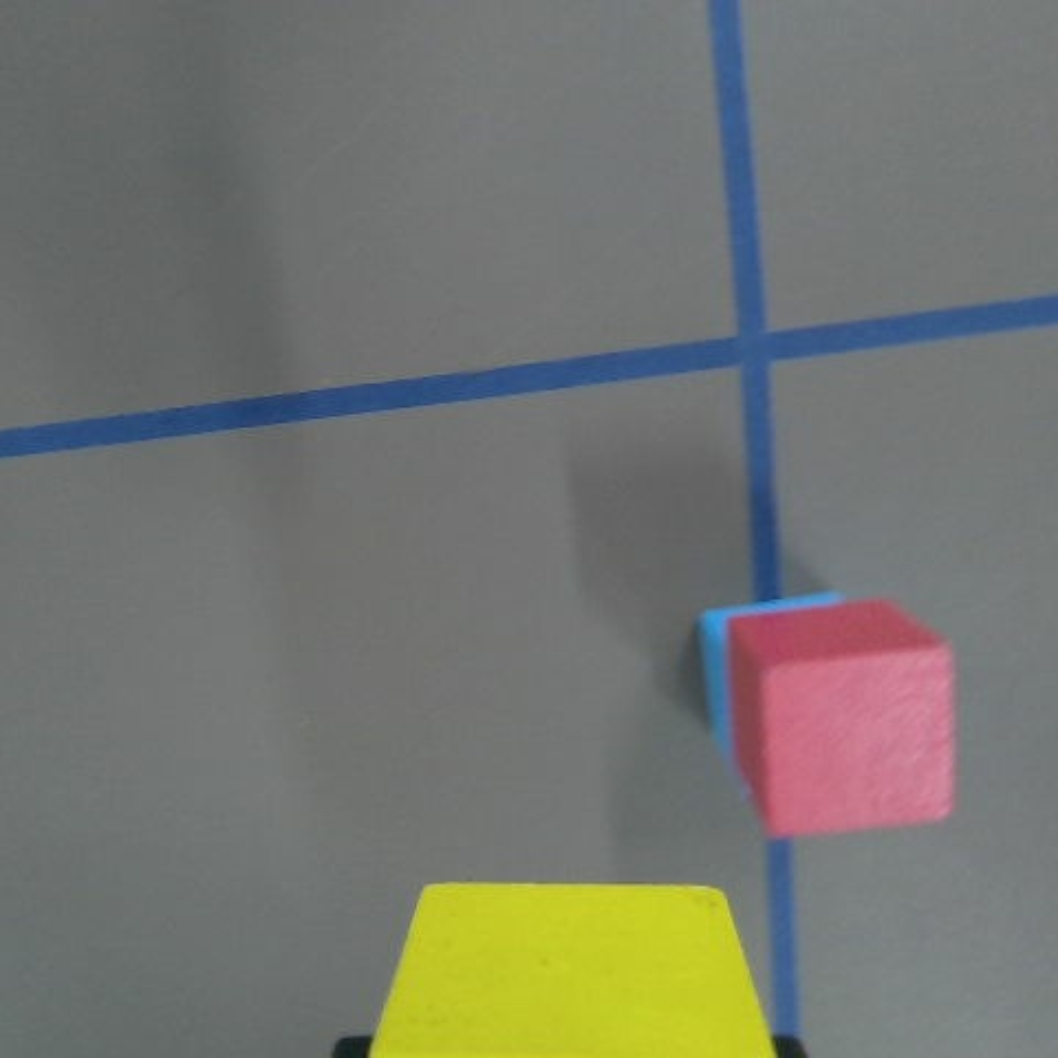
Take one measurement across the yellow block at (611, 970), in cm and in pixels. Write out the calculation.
Physical span ≈ 4.9 cm
Edge pixels: (397, 970), (748, 970)
Apparent span = 748 − 397 = 351 px
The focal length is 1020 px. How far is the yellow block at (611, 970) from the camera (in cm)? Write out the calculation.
Depth = focal length × physical span ÷ apparent span = 1020 × 4.9 ÷ 351 = 14.2 cm
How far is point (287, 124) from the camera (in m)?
0.32
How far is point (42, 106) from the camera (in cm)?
31.7
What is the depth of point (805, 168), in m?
0.32
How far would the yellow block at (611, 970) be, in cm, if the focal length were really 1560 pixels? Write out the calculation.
Depth = focal length × physical span ÷ apparent span = 1560 × 4.9 ÷ 351 = 21.8 cm
